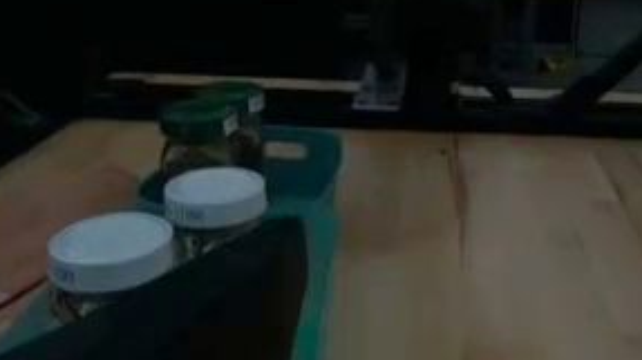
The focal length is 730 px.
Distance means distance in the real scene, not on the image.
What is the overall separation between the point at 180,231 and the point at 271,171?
26.4 cm

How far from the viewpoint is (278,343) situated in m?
0.10

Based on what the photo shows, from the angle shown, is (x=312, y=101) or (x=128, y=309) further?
(x=312, y=101)

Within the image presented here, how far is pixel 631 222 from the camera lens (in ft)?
1.78

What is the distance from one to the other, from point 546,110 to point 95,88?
49.3cm

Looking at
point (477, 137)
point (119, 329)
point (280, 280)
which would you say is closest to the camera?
point (119, 329)

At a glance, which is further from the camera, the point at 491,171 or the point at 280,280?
the point at 491,171

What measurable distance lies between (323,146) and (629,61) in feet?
1.18

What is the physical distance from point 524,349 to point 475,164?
0.944 ft

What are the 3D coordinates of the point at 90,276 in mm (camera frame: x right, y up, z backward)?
(-82, -35, -295)

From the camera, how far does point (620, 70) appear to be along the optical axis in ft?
2.39

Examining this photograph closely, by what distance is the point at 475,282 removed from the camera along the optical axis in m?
0.48

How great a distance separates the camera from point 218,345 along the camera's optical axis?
0.272 ft

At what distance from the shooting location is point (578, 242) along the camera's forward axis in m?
0.52

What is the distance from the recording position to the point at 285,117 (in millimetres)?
790

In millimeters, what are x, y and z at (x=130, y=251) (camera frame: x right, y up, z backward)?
(-70, -27, -303)

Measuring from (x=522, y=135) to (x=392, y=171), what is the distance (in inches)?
6.76

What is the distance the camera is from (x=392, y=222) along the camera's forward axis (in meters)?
0.56

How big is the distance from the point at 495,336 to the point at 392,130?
1.205ft

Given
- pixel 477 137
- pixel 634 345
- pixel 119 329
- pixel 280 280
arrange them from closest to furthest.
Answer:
pixel 119 329 < pixel 280 280 < pixel 634 345 < pixel 477 137

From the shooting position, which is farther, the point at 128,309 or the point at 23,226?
the point at 23,226

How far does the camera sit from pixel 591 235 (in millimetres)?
528

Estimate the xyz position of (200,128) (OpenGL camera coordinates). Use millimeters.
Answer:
(-73, 33, -484)
